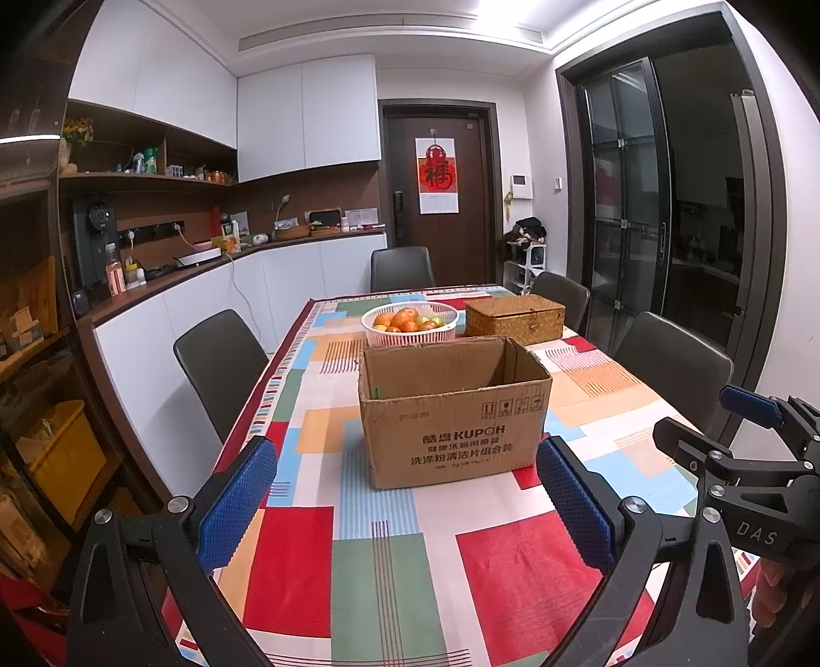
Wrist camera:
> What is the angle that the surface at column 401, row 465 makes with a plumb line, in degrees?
1°.
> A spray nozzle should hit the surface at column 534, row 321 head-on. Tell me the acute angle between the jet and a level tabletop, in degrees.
3°.
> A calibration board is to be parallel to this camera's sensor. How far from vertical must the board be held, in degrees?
22°.
